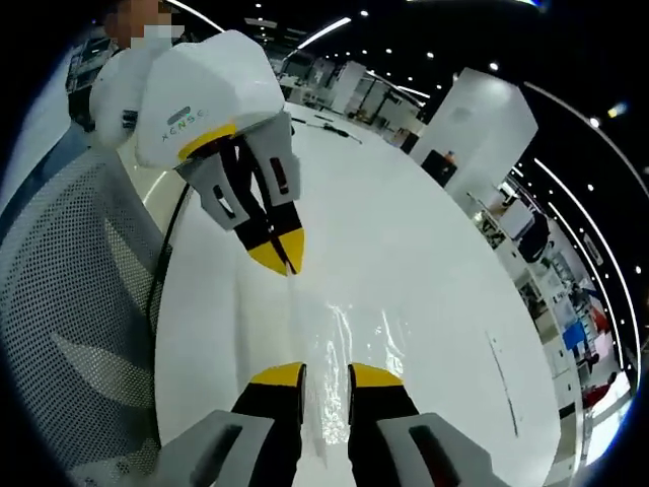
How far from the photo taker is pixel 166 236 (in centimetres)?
22.6

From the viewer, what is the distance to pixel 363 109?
433.2 cm

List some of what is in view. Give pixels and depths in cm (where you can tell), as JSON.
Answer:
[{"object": "bag", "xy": [340, 340], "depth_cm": 23.8}, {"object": "grey mesh chair", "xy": [71, 304]}, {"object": "black cable", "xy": [165, 256]}, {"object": "white pillar", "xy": [477, 122], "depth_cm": 164.9}]

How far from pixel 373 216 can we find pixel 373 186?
183mm

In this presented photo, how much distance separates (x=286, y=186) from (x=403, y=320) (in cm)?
25.9

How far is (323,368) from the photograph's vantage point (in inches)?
8.16

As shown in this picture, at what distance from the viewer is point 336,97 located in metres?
4.17

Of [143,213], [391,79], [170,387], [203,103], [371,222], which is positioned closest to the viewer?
[203,103]

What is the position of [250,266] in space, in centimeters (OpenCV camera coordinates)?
(-9.2, 1.0, 25.5)

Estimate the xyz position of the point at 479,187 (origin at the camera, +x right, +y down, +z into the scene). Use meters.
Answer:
(1.865, -0.865, 2.000)

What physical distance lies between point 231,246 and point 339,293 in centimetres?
15.6

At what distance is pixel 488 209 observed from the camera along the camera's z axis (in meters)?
1.84

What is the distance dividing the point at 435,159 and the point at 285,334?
8.446 ft

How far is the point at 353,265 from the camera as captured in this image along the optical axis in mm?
332

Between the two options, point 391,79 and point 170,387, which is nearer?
point 170,387

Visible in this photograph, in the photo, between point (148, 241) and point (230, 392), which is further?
point (148, 241)

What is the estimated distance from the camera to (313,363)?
20.7 centimetres

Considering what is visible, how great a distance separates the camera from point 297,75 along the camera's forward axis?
3888mm
